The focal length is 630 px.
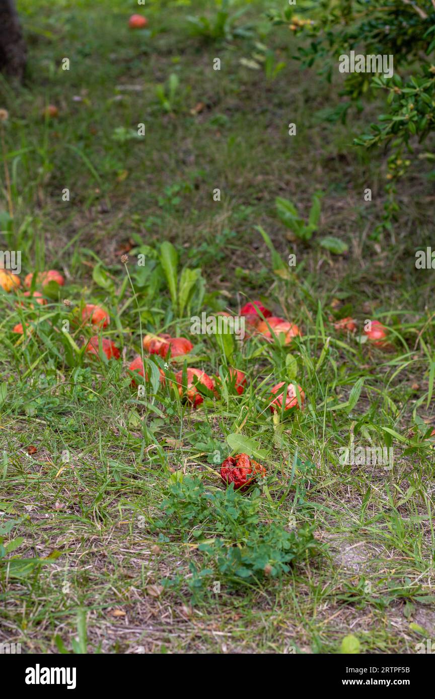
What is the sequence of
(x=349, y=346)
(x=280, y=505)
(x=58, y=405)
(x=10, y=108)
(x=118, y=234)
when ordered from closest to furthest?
(x=280, y=505), (x=58, y=405), (x=349, y=346), (x=118, y=234), (x=10, y=108)

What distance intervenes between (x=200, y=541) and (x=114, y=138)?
3201mm

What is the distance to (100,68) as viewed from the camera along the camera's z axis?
5.21 metres

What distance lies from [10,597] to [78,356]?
1248 mm

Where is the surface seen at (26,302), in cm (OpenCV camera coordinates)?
(-96, -23, 318)

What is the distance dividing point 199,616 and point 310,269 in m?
2.34

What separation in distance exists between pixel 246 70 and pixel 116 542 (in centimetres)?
412

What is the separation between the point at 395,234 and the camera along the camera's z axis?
152 inches

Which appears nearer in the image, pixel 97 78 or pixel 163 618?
pixel 163 618

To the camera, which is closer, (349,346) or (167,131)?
(349,346)

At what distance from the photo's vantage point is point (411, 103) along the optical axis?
288cm

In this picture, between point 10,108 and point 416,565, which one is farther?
point 10,108

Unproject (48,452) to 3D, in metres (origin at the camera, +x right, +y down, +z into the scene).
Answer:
(-0.64, 0.39, 2.37)

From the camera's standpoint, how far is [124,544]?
1989 mm

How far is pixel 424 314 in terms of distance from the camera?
11.0ft

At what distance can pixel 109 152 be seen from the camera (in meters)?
4.34

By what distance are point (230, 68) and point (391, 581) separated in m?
4.31

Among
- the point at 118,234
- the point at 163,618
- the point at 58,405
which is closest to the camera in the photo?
the point at 163,618

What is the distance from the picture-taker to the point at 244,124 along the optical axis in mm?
4469

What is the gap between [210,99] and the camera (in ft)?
15.7

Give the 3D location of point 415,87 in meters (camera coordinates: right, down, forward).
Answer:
(0.92, -1.21, 2.93)

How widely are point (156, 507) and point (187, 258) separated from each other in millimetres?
1930

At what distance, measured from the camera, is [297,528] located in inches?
81.2
